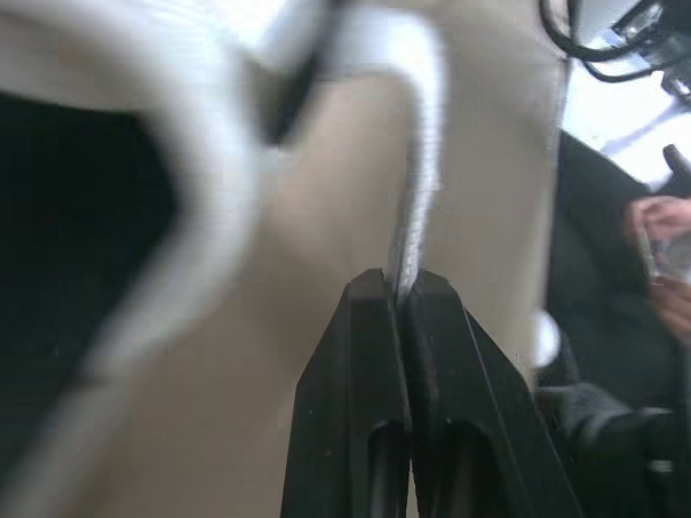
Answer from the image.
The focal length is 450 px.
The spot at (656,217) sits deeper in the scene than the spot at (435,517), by 73.4cm.
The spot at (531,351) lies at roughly 15.7cm from the camera.
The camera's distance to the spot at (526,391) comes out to 6.3cm.
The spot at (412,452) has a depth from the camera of 6.1cm.
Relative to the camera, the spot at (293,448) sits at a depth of 5.8cm.
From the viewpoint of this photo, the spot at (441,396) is 6.0cm away.
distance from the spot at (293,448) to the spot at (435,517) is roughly 2.3cm
